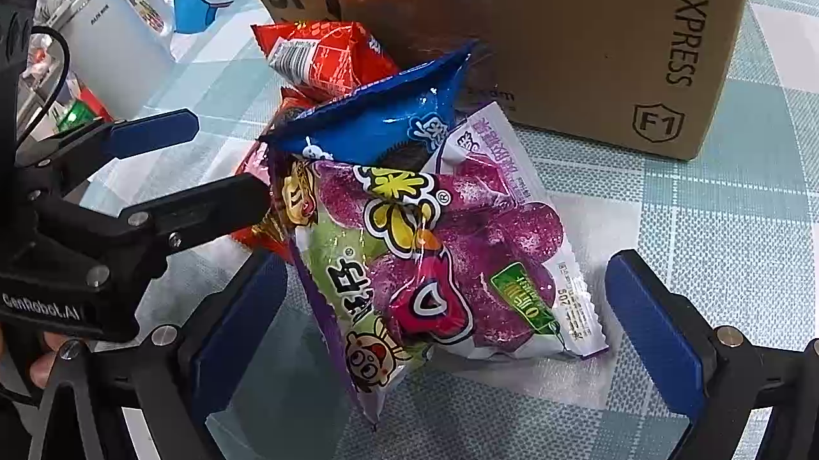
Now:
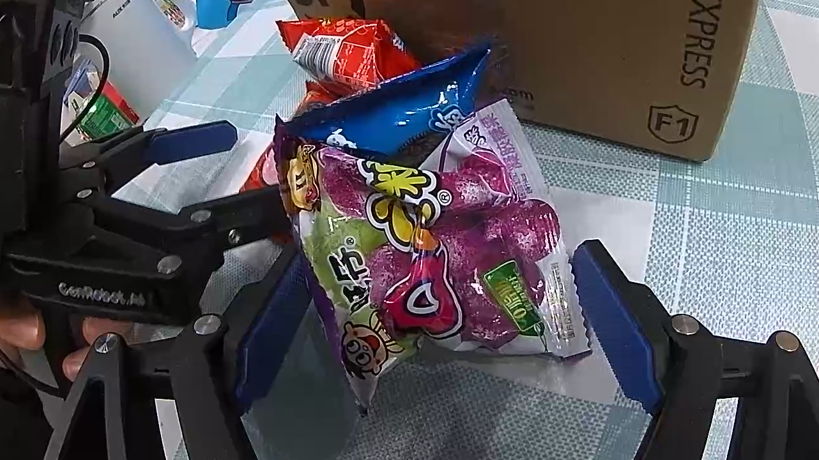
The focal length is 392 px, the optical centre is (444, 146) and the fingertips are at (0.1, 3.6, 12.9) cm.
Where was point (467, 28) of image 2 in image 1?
[446, 29]
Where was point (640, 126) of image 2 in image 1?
[625, 125]
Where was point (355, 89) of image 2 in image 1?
[332, 94]
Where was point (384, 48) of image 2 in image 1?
[359, 51]
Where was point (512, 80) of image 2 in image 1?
[492, 81]
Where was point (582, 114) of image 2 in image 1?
[564, 115]
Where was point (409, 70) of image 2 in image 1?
[387, 74]
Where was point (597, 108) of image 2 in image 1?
[580, 108]
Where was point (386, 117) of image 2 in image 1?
[365, 125]
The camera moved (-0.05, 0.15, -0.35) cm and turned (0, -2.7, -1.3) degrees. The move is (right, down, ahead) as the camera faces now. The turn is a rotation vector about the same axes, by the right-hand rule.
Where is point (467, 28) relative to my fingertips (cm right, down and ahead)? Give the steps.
In image 1: (446, 29)
Lens distortion: small
With the camera's turn undone = (446, 29) rotated by (0, 2.7, 1.3) degrees = (467, 29)
Disparity in y = 29 − 28 = 1 px, too small to triangulate
Depth by eye ≈ 13.6 cm
Right of the camera = (x − centre x) × depth / focal length = (467 − 444) × 13.6 / 392 = 0.8 cm
Down from the camera = (y − centre y) × depth / focal length = (28 − 146) × 13.6 / 392 = -4.1 cm
From the fingertips = (right, down, depth) − fingertips = (0.8, -4.1, 13.6) − (0.1, 3.6, 12.9) = (0.7, -7.7, 0.7) cm
Is that point where the fingertips would close? no
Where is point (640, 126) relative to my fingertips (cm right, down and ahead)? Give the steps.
In image 1: (625, 125)
Lens distortion: too large to triangulate
Depth by eye ≈ 13.1 cm
Right of the camera ≈ 7.2 cm
Down from the camera ≈ -0.8 cm
From the fingertips = (right, down, depth) − fingertips = (7.2, -0.8, 13.1) − (0.1, 3.6, 12.9) = (7.1, -4.4, 0.2) cm
Is that point where the fingertips would close? no
